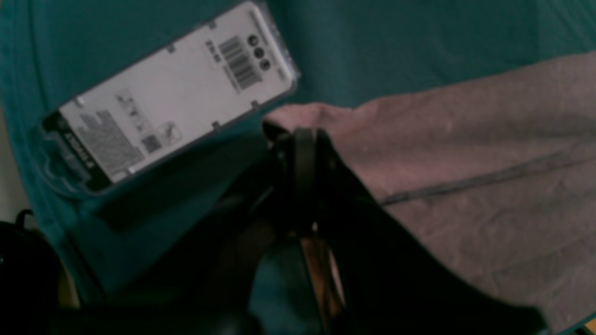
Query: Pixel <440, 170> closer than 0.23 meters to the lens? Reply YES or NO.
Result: YES.
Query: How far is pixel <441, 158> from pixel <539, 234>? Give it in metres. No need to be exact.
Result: 0.08
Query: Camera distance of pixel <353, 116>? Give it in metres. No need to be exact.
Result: 0.14
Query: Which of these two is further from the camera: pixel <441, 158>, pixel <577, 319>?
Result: pixel <577, 319>
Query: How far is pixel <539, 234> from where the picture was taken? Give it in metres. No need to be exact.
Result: 0.15
